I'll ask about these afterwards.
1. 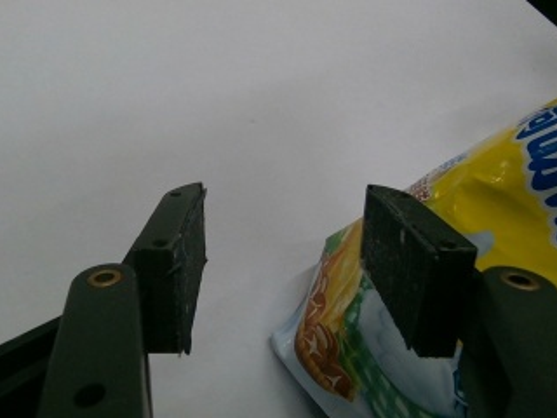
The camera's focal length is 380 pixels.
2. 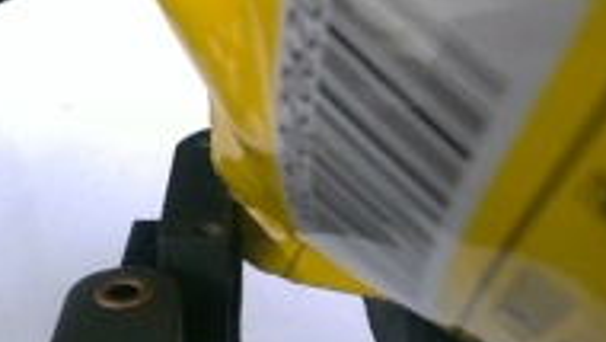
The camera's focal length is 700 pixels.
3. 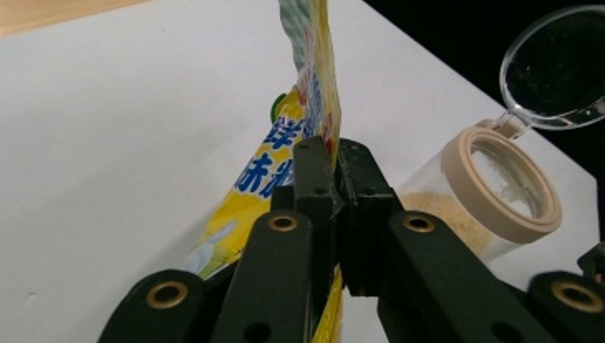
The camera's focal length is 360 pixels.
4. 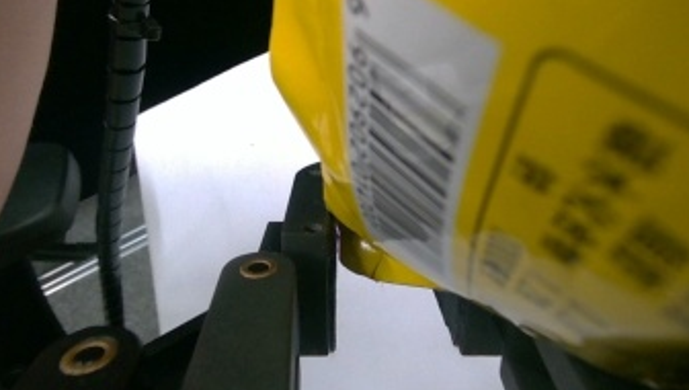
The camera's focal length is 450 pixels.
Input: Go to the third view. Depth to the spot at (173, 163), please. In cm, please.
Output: 24.1 cm.
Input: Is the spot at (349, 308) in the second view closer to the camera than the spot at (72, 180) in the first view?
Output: Nope.
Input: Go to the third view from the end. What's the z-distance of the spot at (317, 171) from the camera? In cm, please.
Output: 7.0 cm.
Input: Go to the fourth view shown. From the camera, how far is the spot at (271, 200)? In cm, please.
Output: 27.9 cm.
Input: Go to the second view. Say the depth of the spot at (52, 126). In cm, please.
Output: 30.3 cm.
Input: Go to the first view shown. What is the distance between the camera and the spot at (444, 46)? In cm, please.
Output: 38.2 cm.
